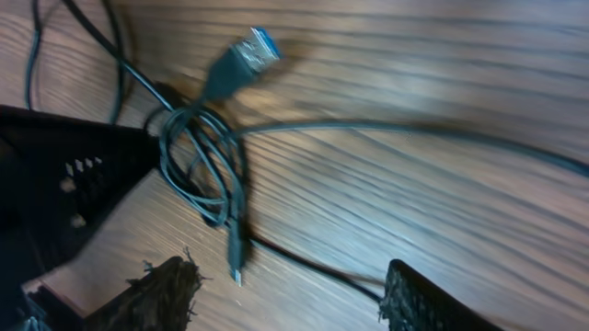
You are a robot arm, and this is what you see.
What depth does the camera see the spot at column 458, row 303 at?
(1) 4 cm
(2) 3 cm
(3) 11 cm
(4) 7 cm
4
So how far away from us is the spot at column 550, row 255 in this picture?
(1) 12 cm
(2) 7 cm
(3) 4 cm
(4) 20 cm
1
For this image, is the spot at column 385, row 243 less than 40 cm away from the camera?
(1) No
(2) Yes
2
